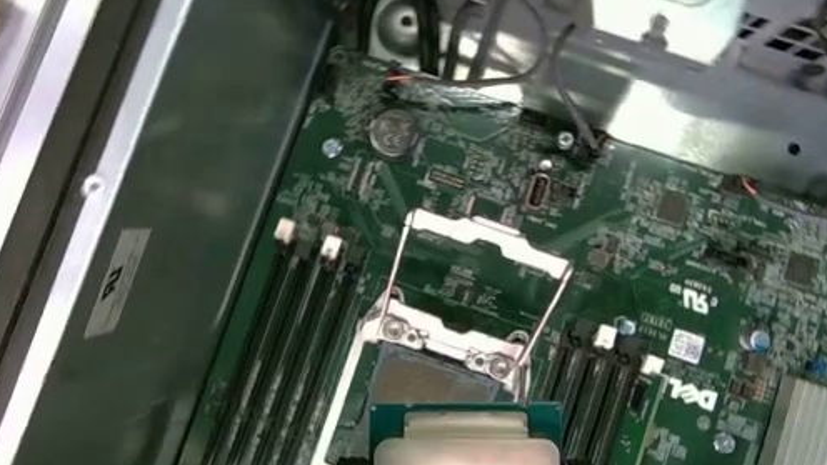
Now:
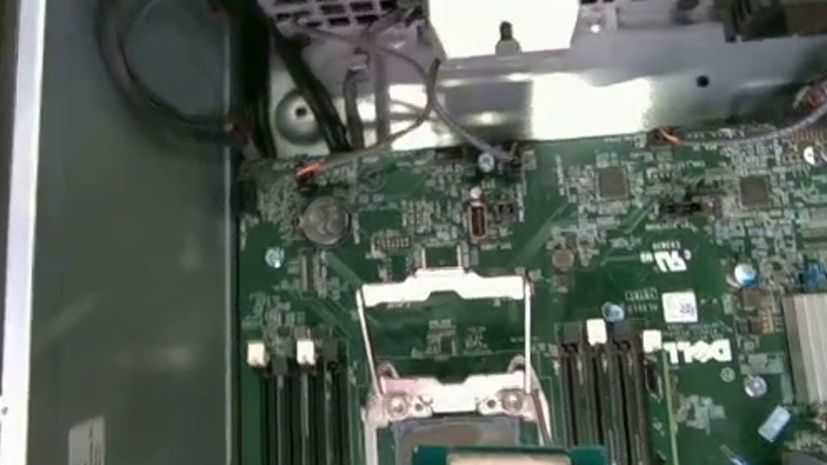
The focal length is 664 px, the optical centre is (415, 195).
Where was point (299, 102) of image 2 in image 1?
[408, 11]
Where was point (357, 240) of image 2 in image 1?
[415, 163]
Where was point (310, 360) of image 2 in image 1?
[332, 256]
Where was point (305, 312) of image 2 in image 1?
[341, 210]
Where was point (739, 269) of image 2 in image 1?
[756, 334]
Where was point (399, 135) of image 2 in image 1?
[490, 82]
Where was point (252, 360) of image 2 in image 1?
[278, 234]
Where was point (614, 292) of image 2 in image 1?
[632, 309]
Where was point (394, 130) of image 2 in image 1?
[487, 75]
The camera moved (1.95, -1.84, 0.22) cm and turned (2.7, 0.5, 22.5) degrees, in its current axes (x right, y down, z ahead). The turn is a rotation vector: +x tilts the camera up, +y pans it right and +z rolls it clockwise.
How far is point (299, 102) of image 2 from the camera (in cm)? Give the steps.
Match in image 1: (408, 11)
Lens distortion: small
Without the rotation = (408, 11) rotated by (-2.7, -0.5, -22.5) degrees = (339, 61)
Parallax in y = 61 − 102 = -41 px
Pixels from centre = 61 − 195 = -134 px
Depth = (focal length × move down − pixels from centre × move ahead) ÷ parallax = (664 × (-1.84) − (-134) × 0.22) ÷ (-41) = (-1221.76 − (-29.48)) ÷ (-41) = -1192.28 ÷ (-41) = 29.1 cm
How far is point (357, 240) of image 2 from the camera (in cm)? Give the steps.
Match in image 1: (415, 163)
Lens distortion: small
Without the rotation = (415, 163) rotated by (-2.7, -0.5, -22.5) degrees = (403, 197)
Parallax in x = 403 − 357 = 46 px
Pixels from centre = 403 − 415 = -12 px
Depth = (focal length × move right − pixels from centre × move ahead) ÷ parallax = (664 × 1.95 − (-12) × 0.22) ÷ 46 = (1294.8 − (-2.64)) ÷ 46 = 1297.44 ÷ 46 = 28.2 cm
